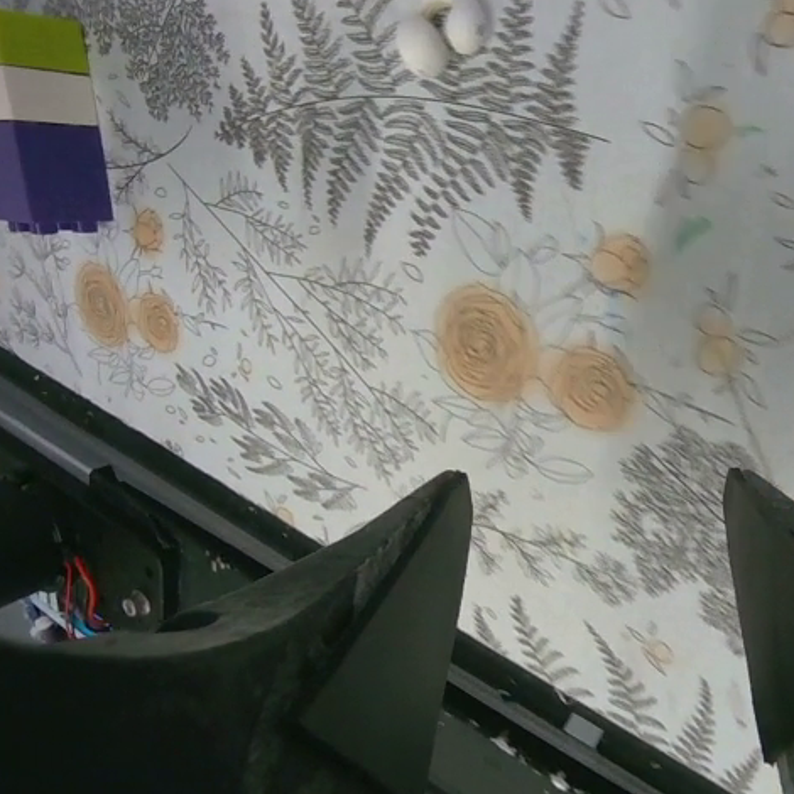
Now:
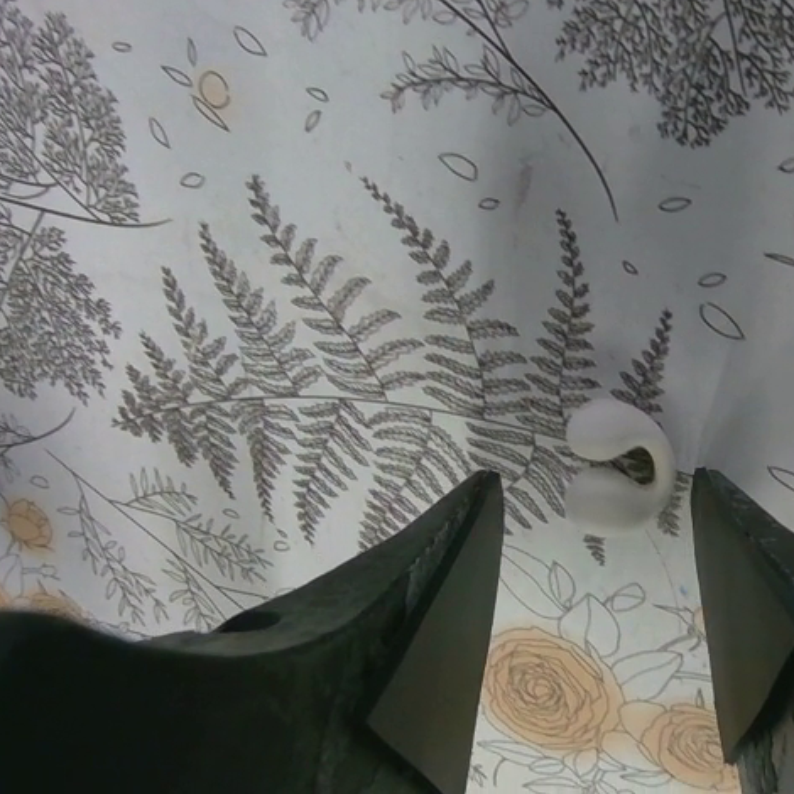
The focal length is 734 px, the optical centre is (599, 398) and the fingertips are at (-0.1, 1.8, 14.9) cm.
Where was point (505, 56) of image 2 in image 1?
out of view
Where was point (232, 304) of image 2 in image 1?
[302, 27]
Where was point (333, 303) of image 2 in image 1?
[368, 19]
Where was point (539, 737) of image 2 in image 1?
[477, 390]
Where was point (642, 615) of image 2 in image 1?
[555, 265]
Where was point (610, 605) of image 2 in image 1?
[533, 258]
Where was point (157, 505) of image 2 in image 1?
[235, 204]
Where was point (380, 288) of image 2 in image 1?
[399, 2]
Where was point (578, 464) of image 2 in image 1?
[517, 135]
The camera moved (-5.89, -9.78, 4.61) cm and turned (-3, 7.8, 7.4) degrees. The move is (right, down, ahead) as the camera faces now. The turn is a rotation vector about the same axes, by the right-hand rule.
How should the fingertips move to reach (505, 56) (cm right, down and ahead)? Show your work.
Same point in image 1: out of view, so can't triangulate
Estimated depth ~ 13.4 cm
Right of the camera = (x - centre x) * depth / focal length = (505 - 599) * 13.4 / 734 = -1.7 cm
Down from the camera = (y - centre y) * depth / focal length = (56 - 398) * 13.4 / 734 = -6.2 cm
From the fingertips = (right, down, depth) - fingertips = (-1.7, -6.2, 13.4) - (-0.1, 1.8, 14.9) = (-1.6, -8.0, -1.5) cm
Between the fingers? no
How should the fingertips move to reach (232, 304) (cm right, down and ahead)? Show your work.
Same point in image 1: (302, 27)
Lens distortion: small
With the camera's turn undone = (302, 27) rotated by (3, -7.8, -7.4) degrees = (113, 0)
Shift in y = 0 - 304 = -304 px
Pixels from centre = 0 - 398 = -398 px
Depth = (focal length * move down - pixels from centre * move ahead) / shift = (734 * (-9.78) - (-398) * 4.61) / (-304) = (-7178.52 - (-1834.78)) / (-304) = -5343.74 / (-304) = 17.6 cm
Right of the camera = (x - centre x) * depth / focal length = (232 - 599) * 17.6 / 734 = -8.8 cm
Down from the camera = (y - centre y) * depth / focal length = (304 - 398) * 17.6 / 734 = -2.3 cm
From the fingertips = (right, down, depth) - fingertips = (-8.8, -2.3, 17.6) - (-0.1, 1.8, 14.9) = (-8.7, -4.1, 2.7) cm
Between the fingers? no
